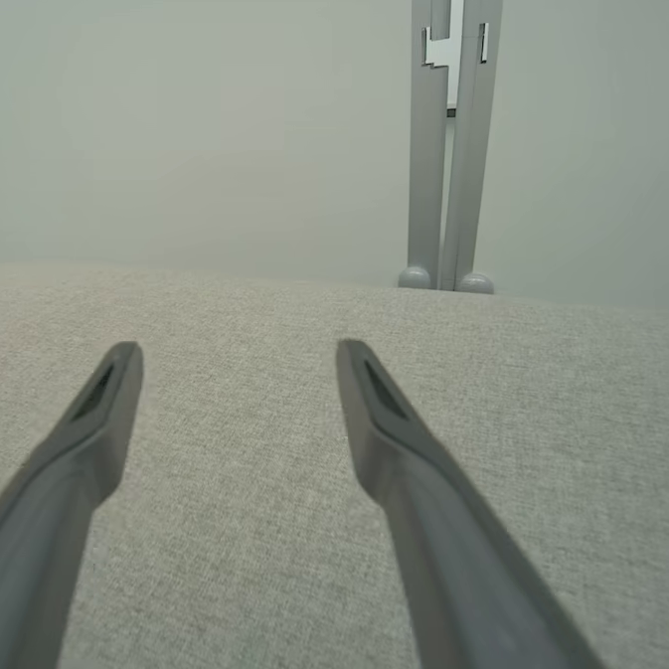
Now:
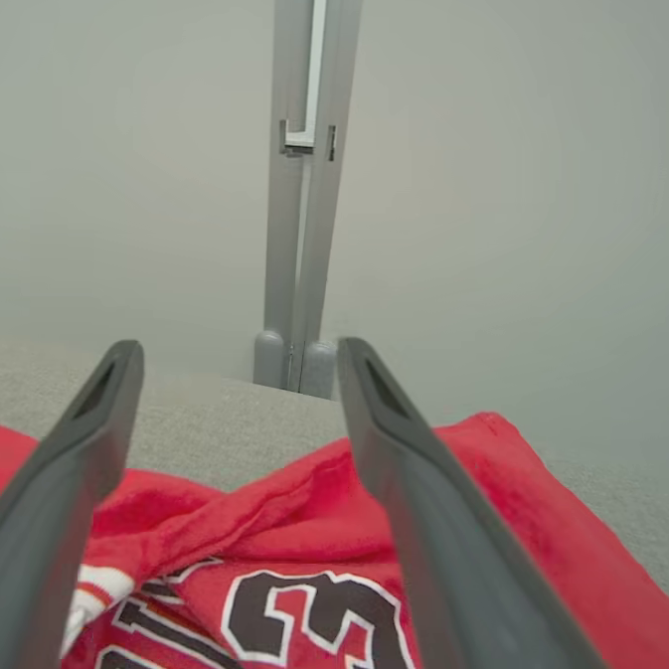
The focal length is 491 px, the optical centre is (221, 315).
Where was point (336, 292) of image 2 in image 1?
[492, 215]
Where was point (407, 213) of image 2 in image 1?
[575, 112]
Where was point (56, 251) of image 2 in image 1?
[188, 211]
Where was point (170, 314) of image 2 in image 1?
[305, 262]
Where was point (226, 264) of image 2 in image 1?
[364, 201]
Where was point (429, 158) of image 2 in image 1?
[601, 45]
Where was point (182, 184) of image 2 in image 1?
[315, 121]
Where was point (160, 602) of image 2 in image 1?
hidden
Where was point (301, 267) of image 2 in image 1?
[450, 192]
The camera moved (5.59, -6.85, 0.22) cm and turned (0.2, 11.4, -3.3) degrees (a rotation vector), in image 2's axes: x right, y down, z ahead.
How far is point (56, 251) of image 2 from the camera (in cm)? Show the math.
Match in image 1: (188, 211)
Lens distortion: small
With the camera's turn undone = (188, 211) rotated by (-0.2, -11.4, 3.3) degrees = (94, 205)
Parallax in y = 205 − 251 = -46 px
Pixels from centre = 205 − 315 = -110 px
Depth = (focal length × move down − pixels from centre × move ahead) / parallax = (491 × (-6.85) − (-110) × 0.22) / (-46) = (-3363.35 − (-24.2)) / (-46) = -3339.15 / (-46) = 72.6 cm
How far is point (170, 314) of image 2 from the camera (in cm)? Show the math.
Match in image 1: (305, 262)
Lens distortion: small
With the camera's turn undone = (305, 262) rotated by (-0.2, -11.4, 3.3) degrees = (209, 267)
Parallax in y = 267 − 314 = -47 px
Pixels from centre = 267 − 315 = -48 px
Depth = (focal length × move down − pixels from centre × move ahead) / parallax = (491 × (-6.85) − (-48) × 0.22) / (-47) = (-3363.35 − (-10.56)) / (-47) = -3352.79 / (-47) = 71.3 cm
